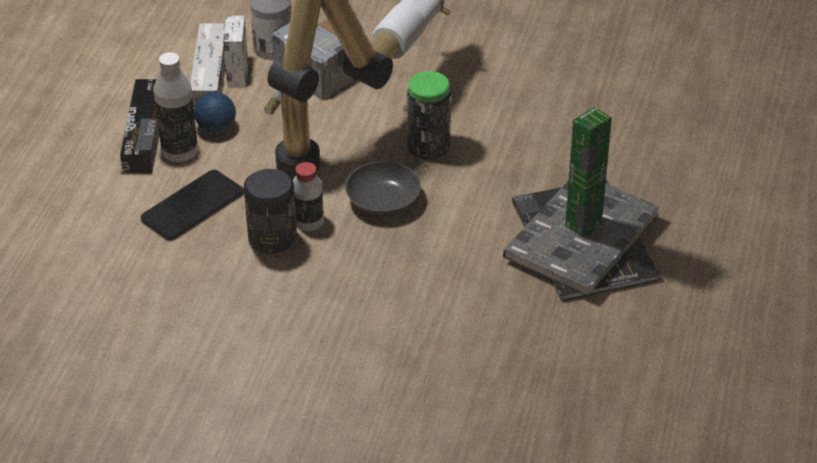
From the camera, how far is the phone located at (x=192, y=204)? In m, please.
=> approximately 2.80 meters
camera to the jar located at (x=429, y=115) distance pls
In m, please.
=> approximately 2.82 meters
Quick sanity check: the book located at (x=576, y=252) more than 1 meter out from the camera? Reply YES or NO.
=> YES
How far away does the box located at (x=208, y=61) sit from the point where this was shot? In m, please.
=> approximately 3.02 meters
Estimate the camera's range to the surface at (x=319, y=185). In m, please.
=> approximately 2.73 meters
Let me know the depth of the surface at (x=312, y=71). In m, please.
=> approximately 2.74 meters
